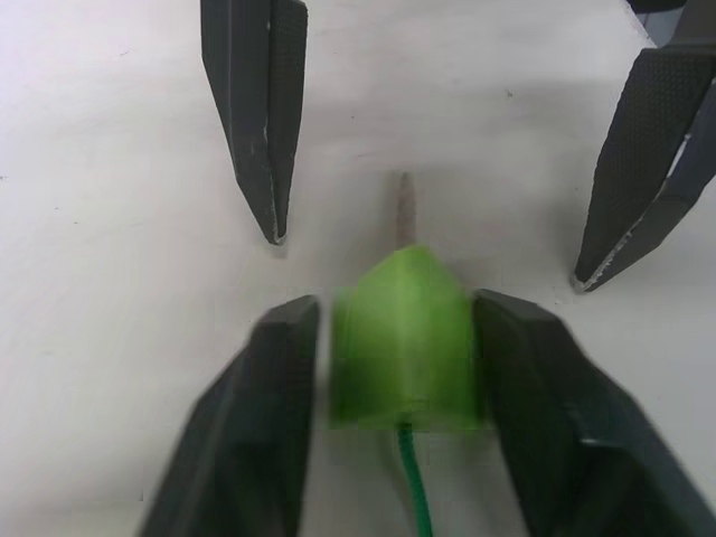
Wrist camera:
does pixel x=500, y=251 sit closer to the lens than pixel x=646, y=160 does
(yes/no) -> no
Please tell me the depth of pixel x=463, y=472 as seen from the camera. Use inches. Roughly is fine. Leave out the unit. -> 3
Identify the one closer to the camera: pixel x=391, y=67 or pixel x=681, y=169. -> pixel x=681, y=169
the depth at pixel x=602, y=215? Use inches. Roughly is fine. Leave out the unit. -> 4
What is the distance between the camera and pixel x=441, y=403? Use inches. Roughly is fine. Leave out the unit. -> 3
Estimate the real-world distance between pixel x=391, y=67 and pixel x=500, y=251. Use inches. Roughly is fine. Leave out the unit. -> 3
